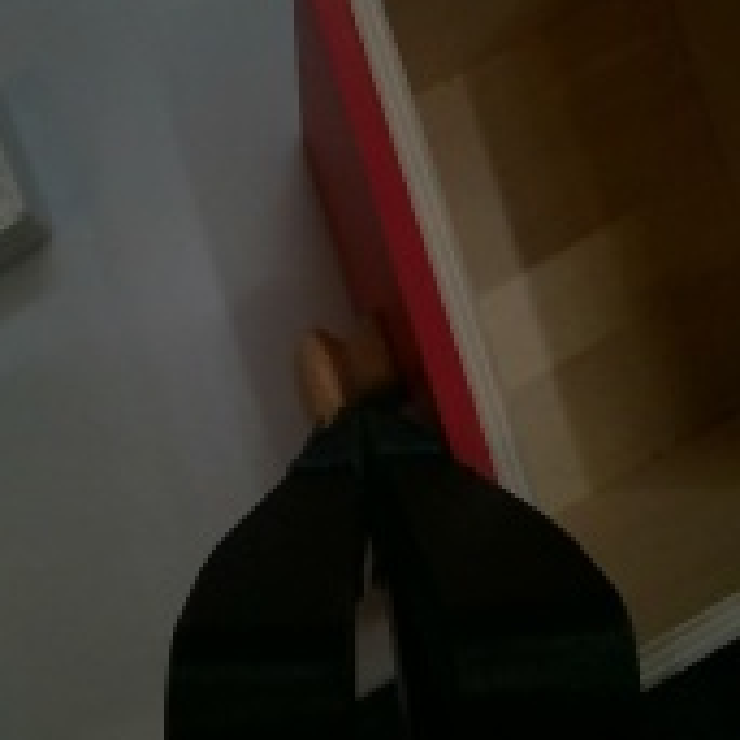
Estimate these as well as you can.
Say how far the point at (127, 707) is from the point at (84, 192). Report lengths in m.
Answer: 0.110 m
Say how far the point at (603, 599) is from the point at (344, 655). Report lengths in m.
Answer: 0.030 m
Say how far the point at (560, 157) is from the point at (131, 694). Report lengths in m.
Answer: 0.166 m
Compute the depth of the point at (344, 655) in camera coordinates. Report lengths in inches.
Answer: 2.9 in
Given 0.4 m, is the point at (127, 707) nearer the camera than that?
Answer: yes
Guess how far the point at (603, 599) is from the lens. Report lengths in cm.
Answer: 7.9 cm
